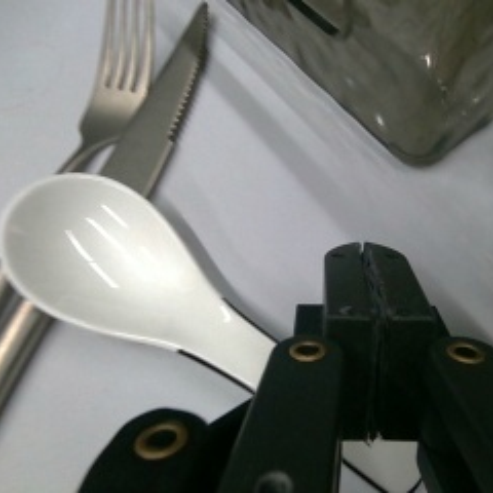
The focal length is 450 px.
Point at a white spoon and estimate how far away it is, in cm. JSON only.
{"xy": [97, 261], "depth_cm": 13.4}
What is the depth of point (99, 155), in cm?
16.5
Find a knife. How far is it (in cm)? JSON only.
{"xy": [132, 167], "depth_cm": 15.7}
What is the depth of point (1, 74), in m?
0.191
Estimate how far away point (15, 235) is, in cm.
12.9
